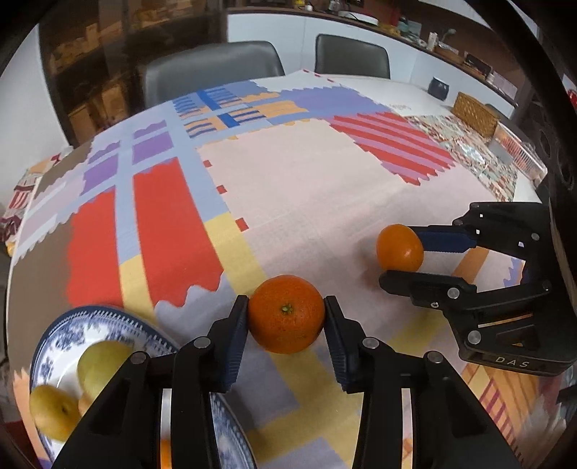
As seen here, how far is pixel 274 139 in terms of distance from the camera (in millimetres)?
255

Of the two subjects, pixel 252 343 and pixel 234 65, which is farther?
pixel 234 65

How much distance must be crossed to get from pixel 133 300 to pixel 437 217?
30.0cm

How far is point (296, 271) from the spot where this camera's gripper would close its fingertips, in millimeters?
34

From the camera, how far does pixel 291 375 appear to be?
0.391 feet

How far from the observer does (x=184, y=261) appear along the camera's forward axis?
0.158m

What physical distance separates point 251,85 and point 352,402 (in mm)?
545

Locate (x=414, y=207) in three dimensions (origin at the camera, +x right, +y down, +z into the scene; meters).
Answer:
(0.137, -0.041, 0.206)

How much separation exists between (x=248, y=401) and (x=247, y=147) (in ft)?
0.820

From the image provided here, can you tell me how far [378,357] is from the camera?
0.221 ft

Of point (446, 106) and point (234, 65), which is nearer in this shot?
point (234, 65)

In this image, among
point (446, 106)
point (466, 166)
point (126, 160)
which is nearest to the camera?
point (126, 160)

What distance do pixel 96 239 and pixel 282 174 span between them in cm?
20.6

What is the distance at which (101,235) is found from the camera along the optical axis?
0.165 meters

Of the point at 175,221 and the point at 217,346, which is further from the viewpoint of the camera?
the point at 175,221

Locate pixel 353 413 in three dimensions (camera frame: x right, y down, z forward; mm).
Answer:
(42, 106, 105)

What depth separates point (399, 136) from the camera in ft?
0.979

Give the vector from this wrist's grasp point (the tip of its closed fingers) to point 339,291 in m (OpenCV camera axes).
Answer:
(0.038, -0.002, 0.021)

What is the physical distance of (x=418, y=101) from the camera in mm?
481

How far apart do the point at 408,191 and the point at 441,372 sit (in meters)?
0.215

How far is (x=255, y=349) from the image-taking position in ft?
0.417

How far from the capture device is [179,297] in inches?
5.59

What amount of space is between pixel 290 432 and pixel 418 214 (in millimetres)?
223

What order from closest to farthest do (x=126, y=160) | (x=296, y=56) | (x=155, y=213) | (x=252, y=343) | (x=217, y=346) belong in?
(x=217, y=346) < (x=252, y=343) < (x=155, y=213) < (x=126, y=160) < (x=296, y=56)

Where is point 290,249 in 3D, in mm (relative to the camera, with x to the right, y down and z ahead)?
(3, 3, 169)

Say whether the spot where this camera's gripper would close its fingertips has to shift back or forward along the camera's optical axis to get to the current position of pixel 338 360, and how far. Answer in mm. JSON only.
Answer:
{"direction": "back", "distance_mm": 53}

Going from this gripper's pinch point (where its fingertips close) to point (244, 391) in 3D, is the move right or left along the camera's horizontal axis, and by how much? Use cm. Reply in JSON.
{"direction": "left", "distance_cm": 2.5}
